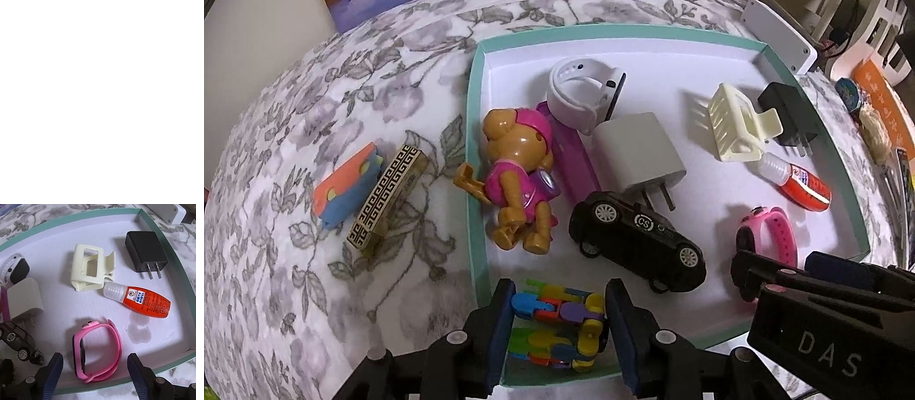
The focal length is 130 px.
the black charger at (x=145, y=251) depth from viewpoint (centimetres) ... 14
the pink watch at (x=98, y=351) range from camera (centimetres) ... 13
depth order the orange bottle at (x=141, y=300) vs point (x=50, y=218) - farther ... point (x=50, y=218)
